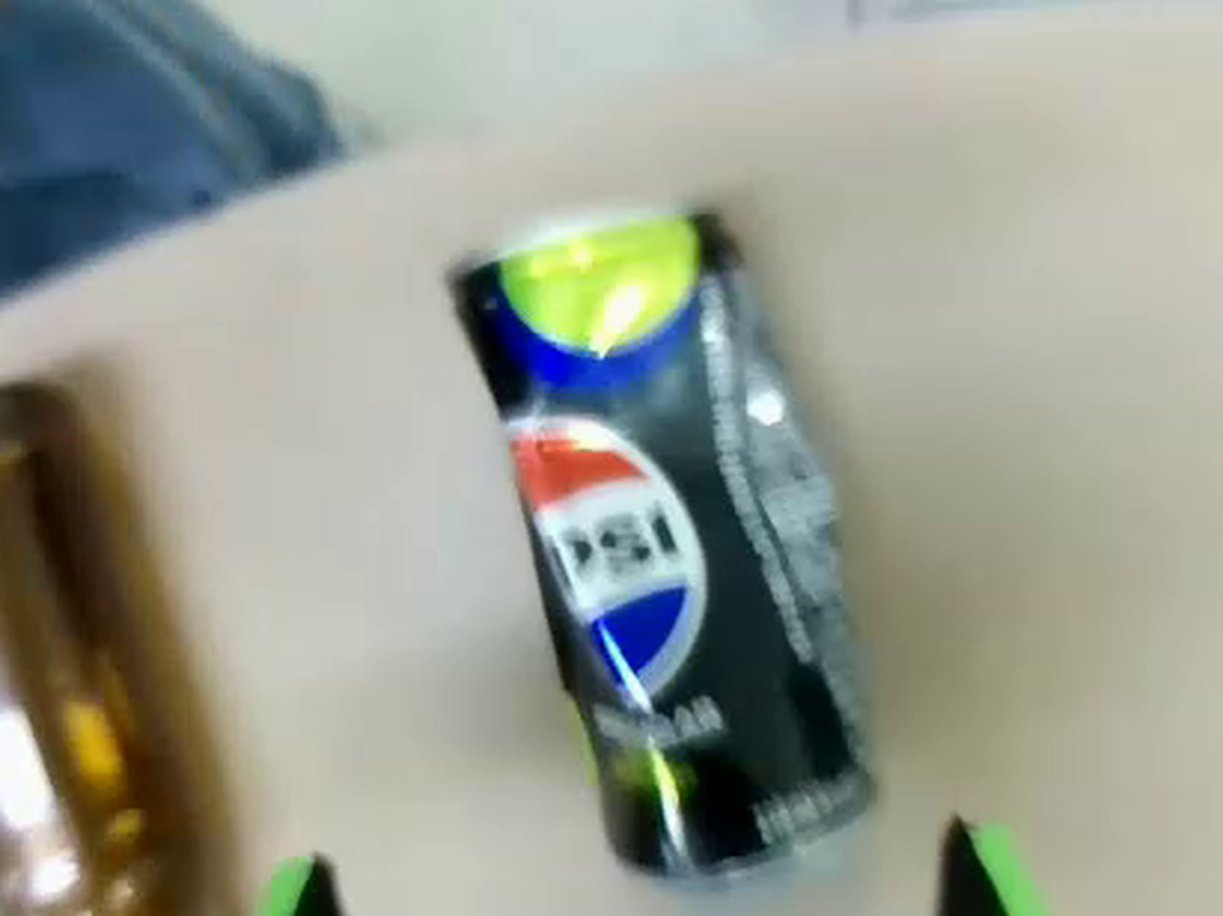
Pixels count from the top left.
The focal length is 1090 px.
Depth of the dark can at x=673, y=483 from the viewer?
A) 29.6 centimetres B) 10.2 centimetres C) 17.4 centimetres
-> C
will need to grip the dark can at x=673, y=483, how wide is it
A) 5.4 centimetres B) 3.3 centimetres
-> A
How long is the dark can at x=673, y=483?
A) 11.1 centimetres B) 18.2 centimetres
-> A
